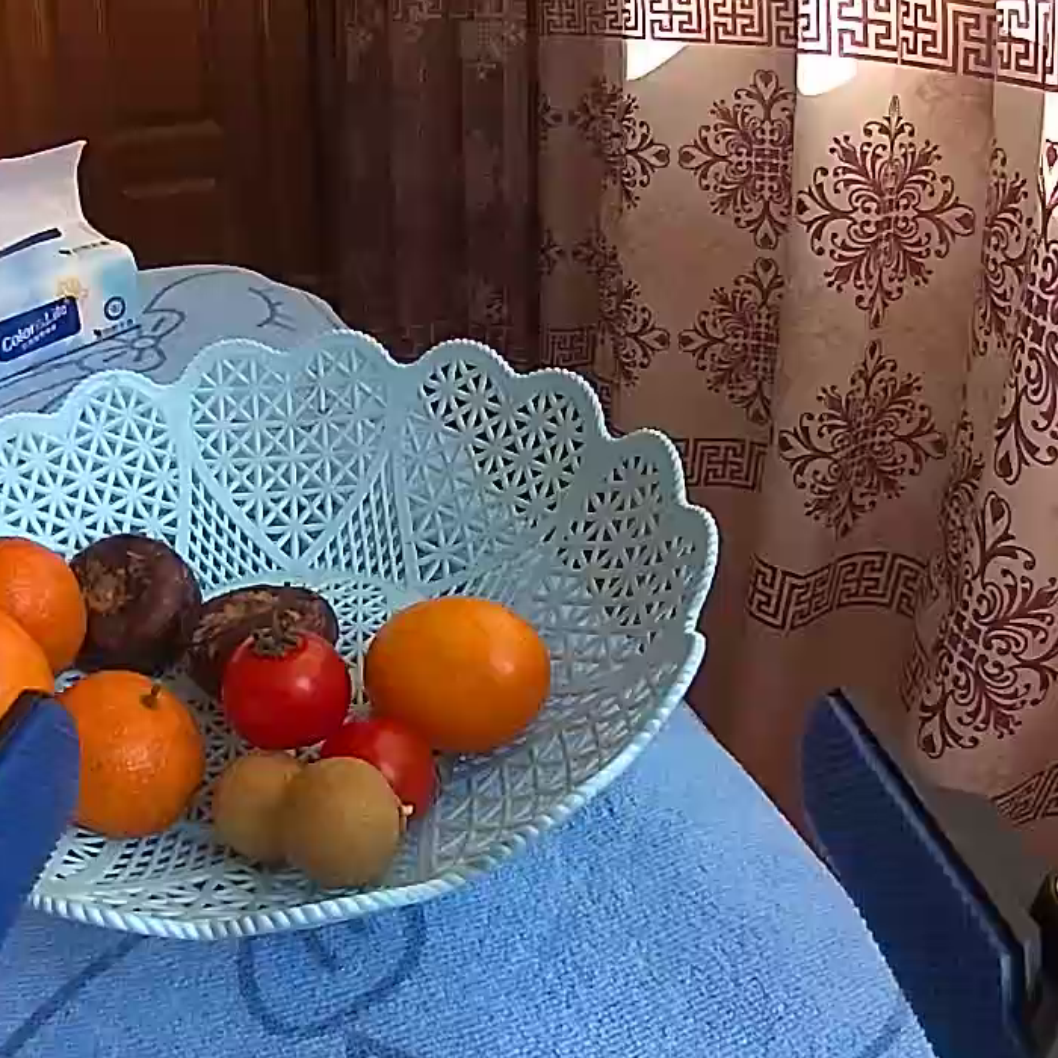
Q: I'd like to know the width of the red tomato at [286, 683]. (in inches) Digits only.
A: 1.1
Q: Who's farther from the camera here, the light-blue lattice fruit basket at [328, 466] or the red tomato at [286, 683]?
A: light-blue lattice fruit basket
